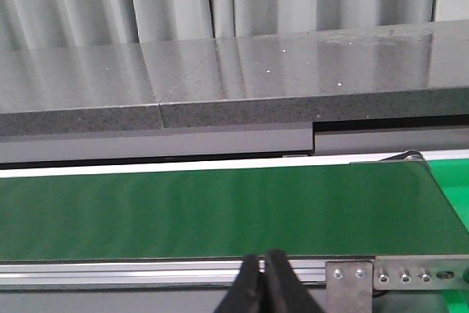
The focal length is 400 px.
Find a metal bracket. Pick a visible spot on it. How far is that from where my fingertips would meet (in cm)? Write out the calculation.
Where the fingertips would meet: pixel (268, 283), depth ≈ 11.7 cm
Metal bracket: pixel (354, 294), depth ≈ 27.4 cm
Ahead = object depth - fingertip depth = 27.4 - 11.7 = 15.7 cm
Right of the fingertips ≈ 5.9 cm
Down from the fingertips ≈ 5.0 cm
Straight-line distance = √(ahead² + right² + down²) = √(15.7² + 5.9² + 5.0²) = 17.5 cm
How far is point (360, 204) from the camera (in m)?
0.32
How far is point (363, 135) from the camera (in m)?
0.53
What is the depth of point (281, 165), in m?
0.53
